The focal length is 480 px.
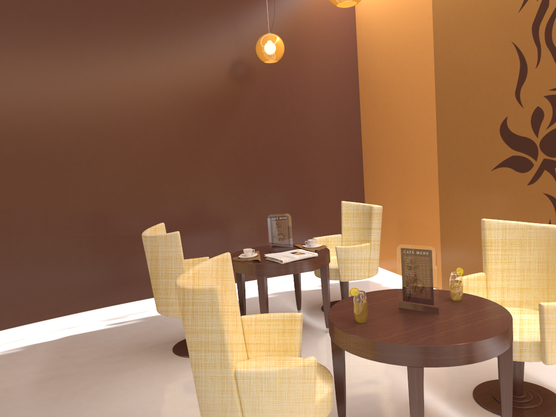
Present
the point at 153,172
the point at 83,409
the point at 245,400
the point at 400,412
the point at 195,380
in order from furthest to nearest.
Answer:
1. the point at 153,172
2. the point at 83,409
3. the point at 400,412
4. the point at 195,380
5. the point at 245,400

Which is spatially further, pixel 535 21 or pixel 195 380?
pixel 535 21

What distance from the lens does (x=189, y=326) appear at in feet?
6.51

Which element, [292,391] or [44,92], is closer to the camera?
[292,391]

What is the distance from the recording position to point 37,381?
3504 mm

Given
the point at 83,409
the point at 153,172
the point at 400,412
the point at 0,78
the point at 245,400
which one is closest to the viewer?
the point at 245,400

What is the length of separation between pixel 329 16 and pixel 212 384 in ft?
16.2

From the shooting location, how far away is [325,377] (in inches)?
87.9

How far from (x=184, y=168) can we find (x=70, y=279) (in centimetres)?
162

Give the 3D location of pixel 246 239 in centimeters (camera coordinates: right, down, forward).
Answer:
(-37, 36, 560)

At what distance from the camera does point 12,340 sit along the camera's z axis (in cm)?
443

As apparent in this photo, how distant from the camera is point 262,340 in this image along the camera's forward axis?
2527mm

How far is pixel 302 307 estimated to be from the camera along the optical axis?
4.83 m

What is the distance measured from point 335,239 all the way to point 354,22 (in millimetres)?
2757

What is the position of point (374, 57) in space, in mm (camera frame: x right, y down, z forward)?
(1106, -1736, 5527)

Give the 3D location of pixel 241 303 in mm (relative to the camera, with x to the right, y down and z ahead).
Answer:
(-328, 861, 4377)

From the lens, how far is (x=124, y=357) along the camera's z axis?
3856mm

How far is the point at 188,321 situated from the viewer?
197cm

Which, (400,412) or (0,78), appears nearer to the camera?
(400,412)

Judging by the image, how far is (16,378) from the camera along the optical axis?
3.58 metres

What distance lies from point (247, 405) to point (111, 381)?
6.28 ft

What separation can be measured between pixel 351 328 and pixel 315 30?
14.4 feet

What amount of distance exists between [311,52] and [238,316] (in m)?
4.06
